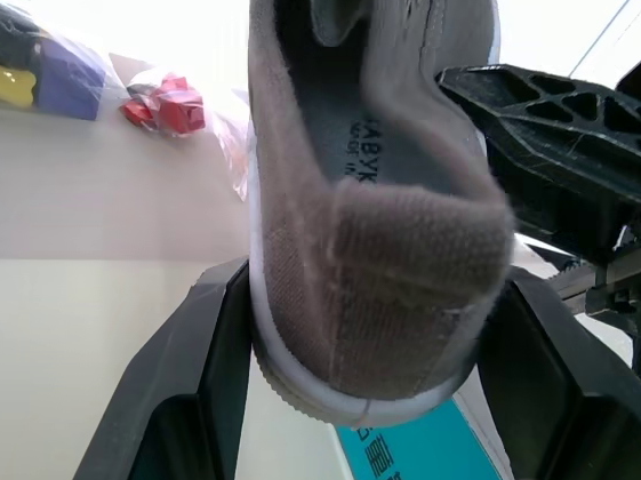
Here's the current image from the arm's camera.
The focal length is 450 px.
Can you tell how far the point at (177, 326) is from the camera in metres? Answer in JSON.
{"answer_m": 0.073}

Less than 0.5 meters between the lens and the point at (119, 289)? Answer in JSON.
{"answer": true}

camera to the point at (70, 330) distance pls
Measure in metres. Answer in JSON.
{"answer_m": 0.239}

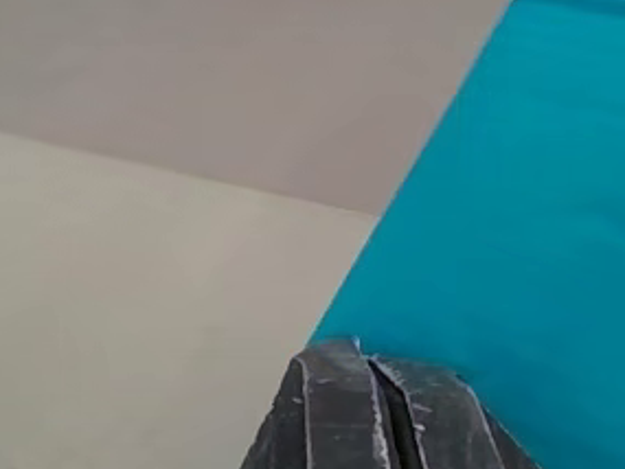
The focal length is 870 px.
Can you tell how far the point at (97, 112) is from the camera in metres? Answer in JSON.
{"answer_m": 0.300}

Less than 0.34 meters between the lens and the point at (323, 178)? Answer in JSON.
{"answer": true}

camera to the point at (430, 404) distance pls
Measure in metres. Answer in JSON.
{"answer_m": 0.083}

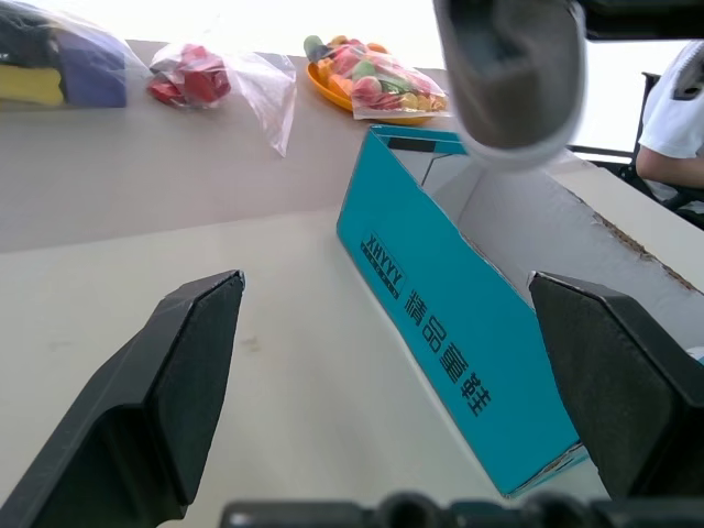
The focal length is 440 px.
Can you tell how far the point at (639, 485) is from the camera in metres? Answer in JSON.
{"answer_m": 0.065}

Less than 0.83 meters between the lens and the point at (20, 118)? Answer in JSON.
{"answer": true}

camera to the point at (550, 224) distance pls
Measure in metres. Answer in JSON.
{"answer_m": 0.310}

